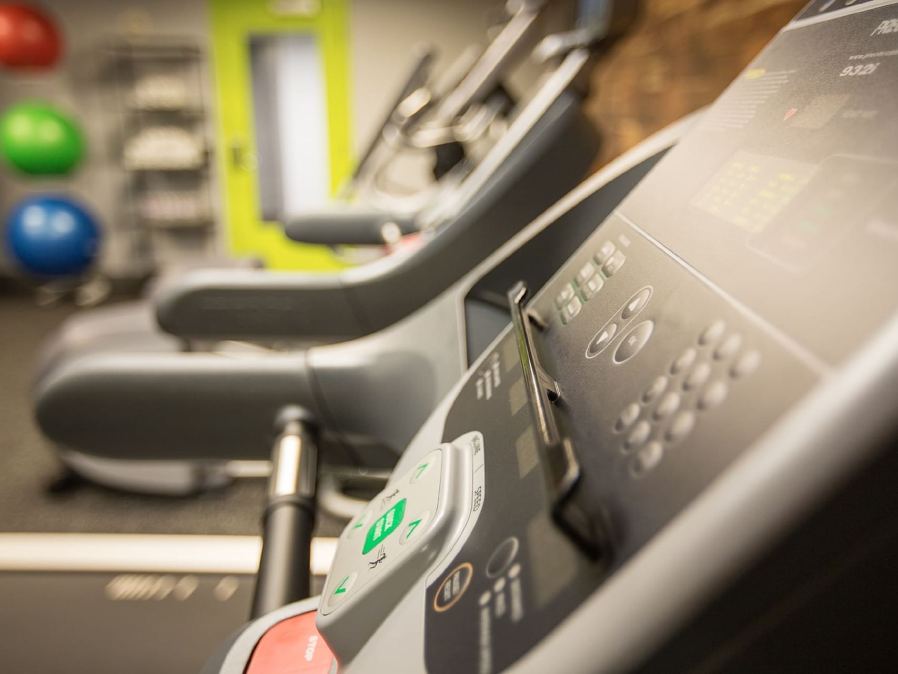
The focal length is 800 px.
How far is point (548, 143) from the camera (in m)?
1.348
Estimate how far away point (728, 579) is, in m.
0.566
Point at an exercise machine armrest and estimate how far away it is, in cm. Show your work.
Location: (256, 306)
Opposite edges: (153, 300), (356, 313)
Size in pixels = √((356 − 153)² + (313 − 300)²) = 203 px
Actual size ≈ 39.7 cm
Depth = focal length × actual size / size in pixels = 800 × 39.7 / 203 = 156.5 cm
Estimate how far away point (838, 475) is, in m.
0.555
